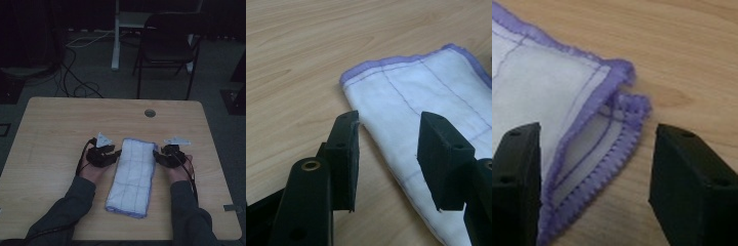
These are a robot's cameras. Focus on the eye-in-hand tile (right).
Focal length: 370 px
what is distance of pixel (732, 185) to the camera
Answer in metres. It's roughly 0.071 m from the lens.
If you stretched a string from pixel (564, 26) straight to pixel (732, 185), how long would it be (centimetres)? Straight line: 12.2 cm.
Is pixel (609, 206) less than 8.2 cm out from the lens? No
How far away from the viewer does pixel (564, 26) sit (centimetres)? Roughly 16.9 cm from the viewpoint.
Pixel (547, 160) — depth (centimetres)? Its depth is about 12.5 cm.
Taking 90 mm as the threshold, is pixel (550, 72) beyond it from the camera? Yes
